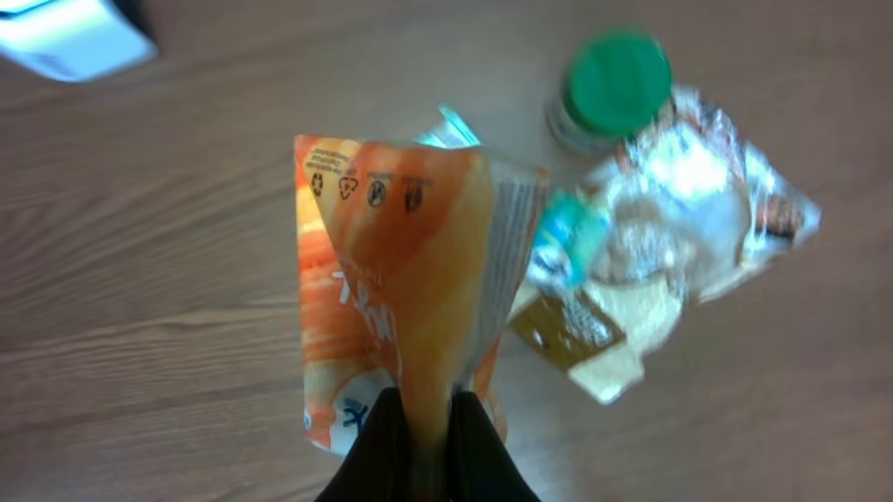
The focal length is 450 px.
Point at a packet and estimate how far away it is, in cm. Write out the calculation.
Position in the image: (708, 215)
Edges: (544, 356), (755, 149)
Apparent span = √((755 − 544)² + (356 − 149)²) = 296 px
Actual span ≈ 22.6 cm
Depth = focal length × actual span ÷ apparent span = 450 × 22.6 ÷ 296 = 34.4 cm
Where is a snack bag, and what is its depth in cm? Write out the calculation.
Position in the image: (420, 214)
Edges: (420, 147), (420, 449)
Apparent span = 449 − 147 = 302 px
Actual span ≈ 5.0 cm
Depth = focal length × actual span ÷ apparent span = 450 × 5.0 ÷ 302 = 7.5 cm
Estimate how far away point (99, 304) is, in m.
0.401
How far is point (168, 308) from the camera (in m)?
0.398
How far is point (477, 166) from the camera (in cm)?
6.8
